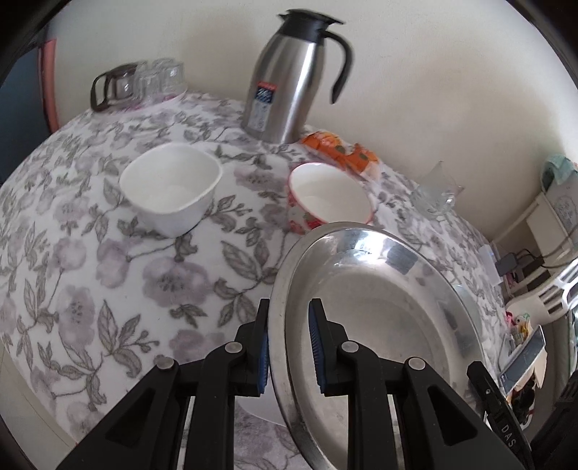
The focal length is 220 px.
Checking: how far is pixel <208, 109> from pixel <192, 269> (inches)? 16.0
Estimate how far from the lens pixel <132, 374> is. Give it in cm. 14.6
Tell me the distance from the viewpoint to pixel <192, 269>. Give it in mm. 223
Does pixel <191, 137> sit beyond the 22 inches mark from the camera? No.
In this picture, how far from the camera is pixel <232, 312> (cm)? 21.2
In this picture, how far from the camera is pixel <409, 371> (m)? 0.062
